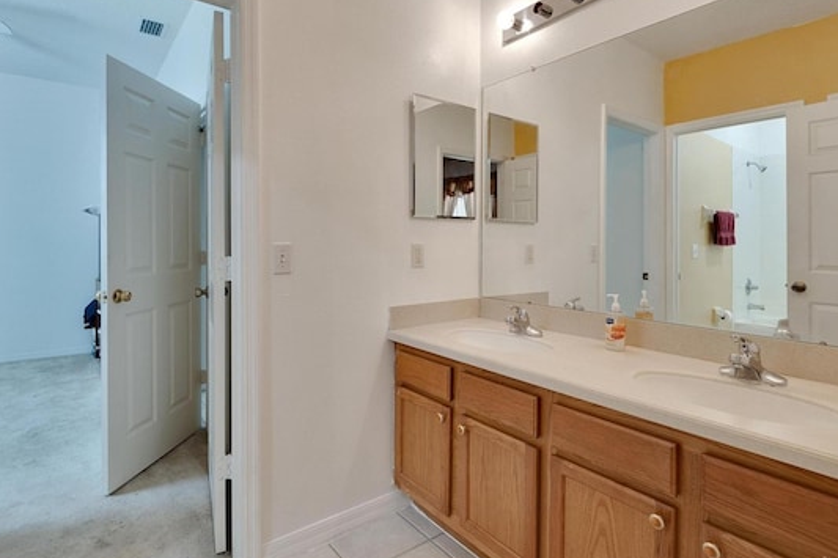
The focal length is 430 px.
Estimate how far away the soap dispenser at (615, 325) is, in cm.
158.2
